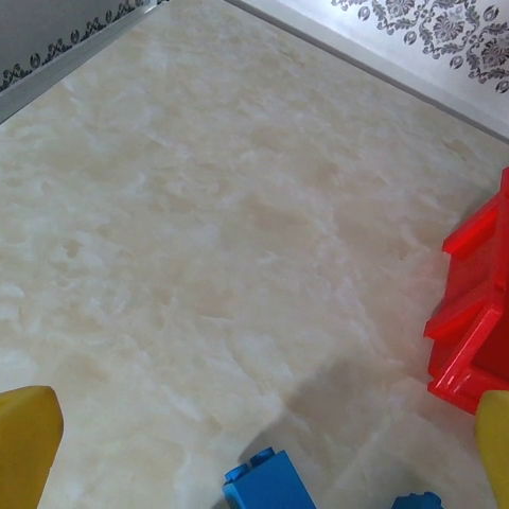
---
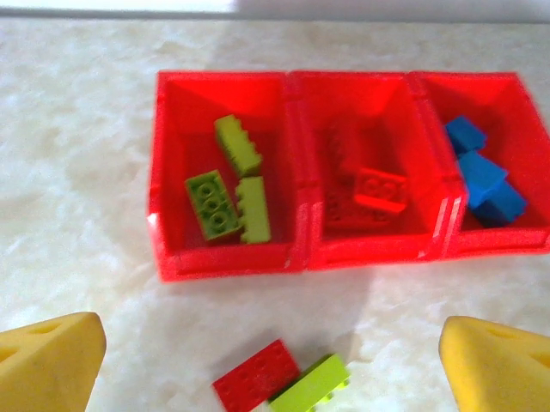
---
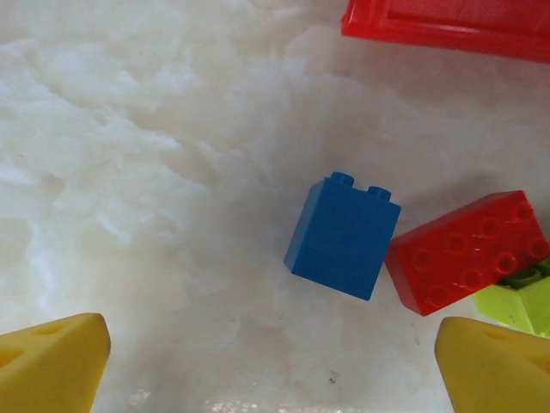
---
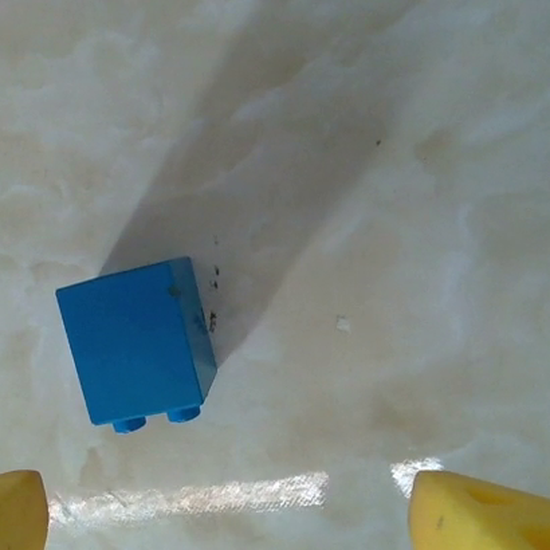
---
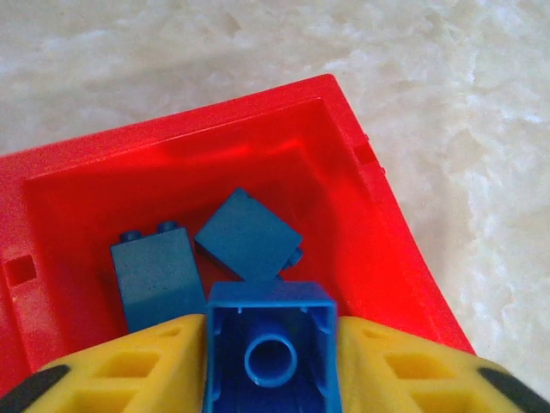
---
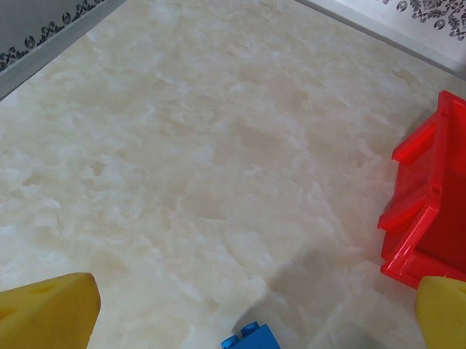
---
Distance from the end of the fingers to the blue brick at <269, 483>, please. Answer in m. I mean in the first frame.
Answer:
0.136 m
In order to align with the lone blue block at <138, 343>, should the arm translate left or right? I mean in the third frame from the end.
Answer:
left
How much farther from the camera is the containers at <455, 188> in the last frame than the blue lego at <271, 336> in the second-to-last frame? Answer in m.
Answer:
0.270 m
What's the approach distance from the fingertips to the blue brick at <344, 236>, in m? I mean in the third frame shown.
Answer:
0.041 m
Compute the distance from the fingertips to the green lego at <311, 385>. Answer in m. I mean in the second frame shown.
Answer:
0.185 m
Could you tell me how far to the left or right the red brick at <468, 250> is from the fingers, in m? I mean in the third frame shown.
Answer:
right 0.083 m
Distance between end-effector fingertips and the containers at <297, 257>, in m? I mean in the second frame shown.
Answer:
0.186 m
